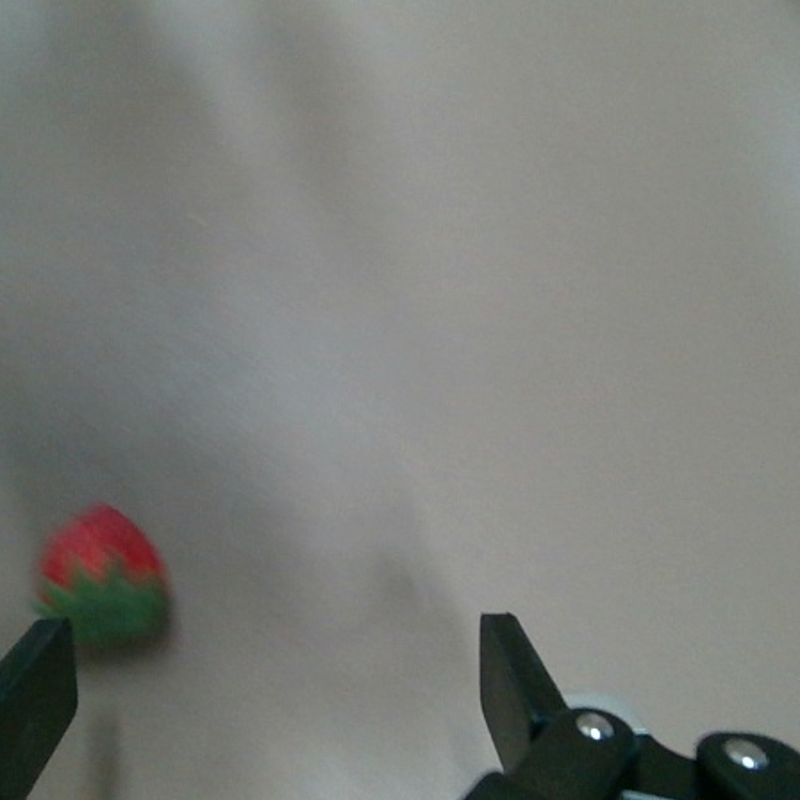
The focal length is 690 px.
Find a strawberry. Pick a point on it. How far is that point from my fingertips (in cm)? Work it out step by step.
Where the fingertips would meet: pixel (278, 634), depth ≈ 16.4 cm
Strawberry: pixel (102, 581), depth ≈ 17.8 cm
Forward = object depth - fingertip depth = 17.8 - 16.4 = 1.4 cm
Right of the fingertips ≈ -4.6 cm
Down from the fingertips ≈ -0.9 cm
Straight-line distance = sqrt(forward^2 + right^2 + down^2) = sqrt(1.4^2 + (-4.6)^2 + (-0.9)^2) = 4.9 cm
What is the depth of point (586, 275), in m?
0.236
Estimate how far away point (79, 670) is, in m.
0.177
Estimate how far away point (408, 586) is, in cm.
19.1
